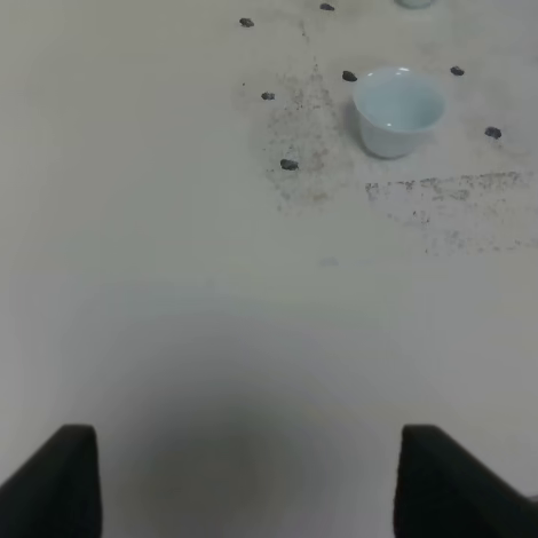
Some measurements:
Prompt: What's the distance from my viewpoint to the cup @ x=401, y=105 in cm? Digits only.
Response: 44.3

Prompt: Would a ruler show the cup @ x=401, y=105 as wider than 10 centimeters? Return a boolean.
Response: False

